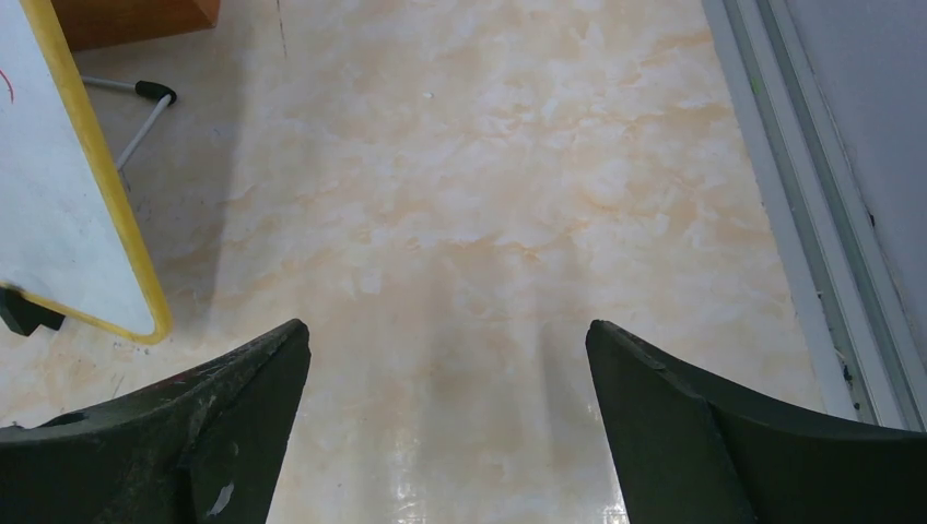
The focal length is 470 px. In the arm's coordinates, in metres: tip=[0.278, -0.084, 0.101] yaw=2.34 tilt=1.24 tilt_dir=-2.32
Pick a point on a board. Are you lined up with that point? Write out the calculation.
Board: at (68, 191)
Going straight down, the gripper lands at: (480, 371)
Offset right in the picture ~ -0.154 m
Offset up in the picture ~ 0.060 m
Picture right, in the arm's axes = (cos(yaw), sin(yaw)) = (cos(2.34), sin(2.34)) = (-0.696, 0.718)
Picture up, in the arm's axes = (-sin(yaw), cos(yaw)) = (-0.718, -0.696)
Move = offset right * picture right + offset up * picture up = -0.154 * (-0.696, 0.718) + 0.060 * (-0.718, -0.696) = (0.064, -0.152) m
New position = tip + move = (0.278, -0.084) + (0.064, -0.152) = (0.342, -0.236) m
Distance to move = sqrt(0.064**2 + (-0.152)**2) = 0.165 m
Lined up (within 0.02 m)? 0.165 >= 0.02, so no
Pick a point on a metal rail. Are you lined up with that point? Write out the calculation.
Metal rail: at (814, 240)
Going straight down, the gripper lands at: (480, 371)
Offset right in the picture ~ 0.174 m
Offset up in the picture ~ 0.064 m
Picture right, in the arm's axes = (cos(yaw), sin(yaw)) = (cos(2.34), sin(2.34)) = (-0.696, 0.718)
Picture up, in the arm's axes = (-sin(yaw), cos(yaw)) = (-0.718, -0.696)
Move = offset right * picture right + offset up * picture up = 0.174 * (-0.696, 0.718) + 0.064 * (-0.718, -0.696) = (-0.167, 0.080) m
New position = tip + move = (0.278, -0.084) + (-0.167, 0.080) = (0.111, -0.004) m
Distance to move = sqrt((-0.167)**2 + 0.080**2) = 0.185 m
Lined up (within 0.02 m)? 0.185 >= 0.02, so no
